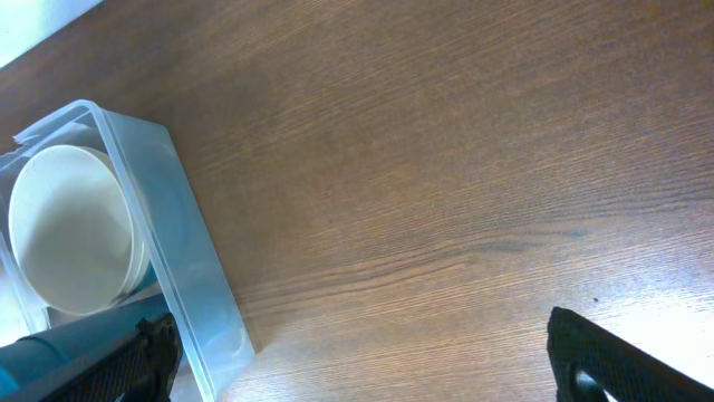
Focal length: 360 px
(1) Compute the distance along the gripper's forward axis from the finger tips to the container at [85, 126]. Tell me briefly.
Solution: Roughly 27.1 centimetres.
(2) Sideways distance, fingertips to the container at [85, 126]? Tell me briefly.
Solution: That's 26.2 centimetres left.
